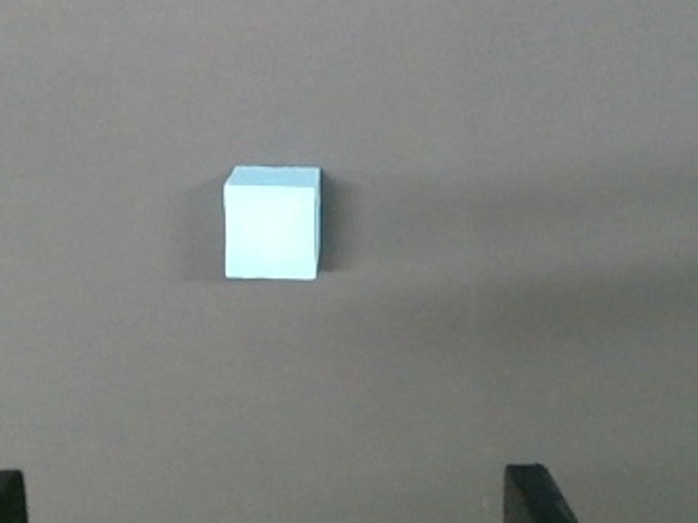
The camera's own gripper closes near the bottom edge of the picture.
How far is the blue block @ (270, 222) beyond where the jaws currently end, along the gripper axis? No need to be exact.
Close to 36cm.
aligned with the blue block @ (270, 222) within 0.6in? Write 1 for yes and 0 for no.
0
